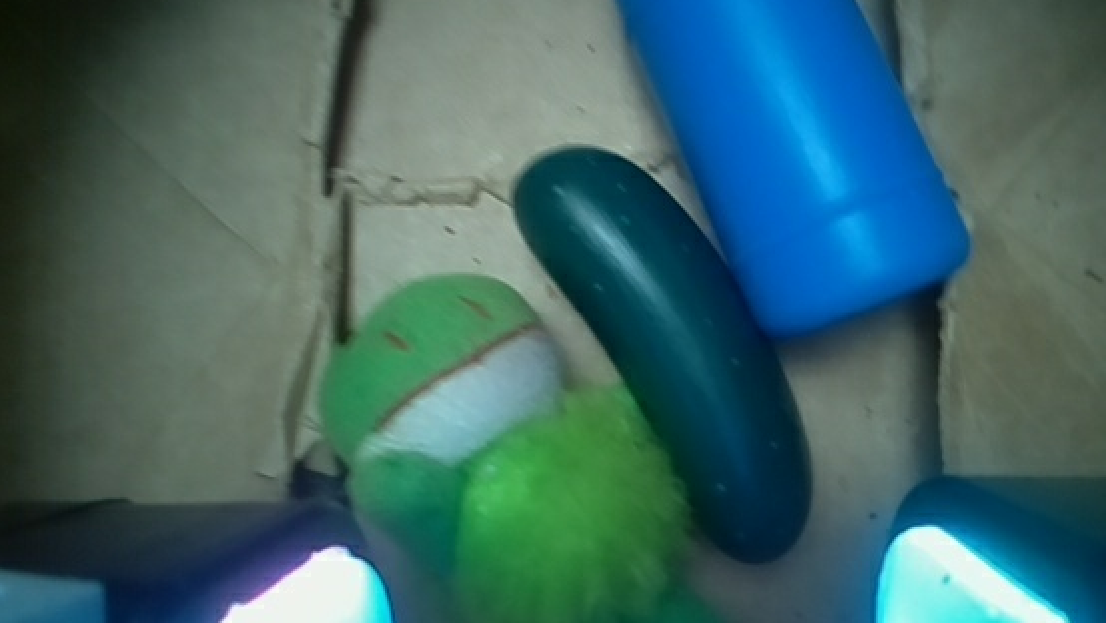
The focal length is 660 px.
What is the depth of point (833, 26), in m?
0.09
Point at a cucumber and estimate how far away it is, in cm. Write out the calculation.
Position in the image: (619, 246)
Edges: (562, 148), (796, 536)
Size in the image = √((796 − 562)² + (536 − 148)²) = 453 px
True size ≈ 6.8 cm
Depth = focal length × true size ÷ size in the image = 660 × 6.8 ÷ 453 = 9.9 cm
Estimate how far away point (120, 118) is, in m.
0.12
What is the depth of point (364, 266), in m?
0.12
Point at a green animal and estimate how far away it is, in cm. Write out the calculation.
Position in the image: (532, 490)
Edges: (452, 591), (645, 425)
Size in the image = √((645 − 452)² + (591 − 425)²) = 255 px
True size ≈ 3.5 cm
Depth = focal length × true size ÷ size in the image = 660 × 3.5 ÷ 255 = 9.1 cm
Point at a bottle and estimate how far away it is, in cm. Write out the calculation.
Position in the image: (823, 194)
Edges: (660, 102), (861, 14)
Size in the image = √((861 − 660)² + (102 − 14)²) = 219 px
True size ≈ 3.1 cm
Depth = focal length × true size ÷ size in the image = 660 × 3.1 ÷ 219 = 9.3 cm
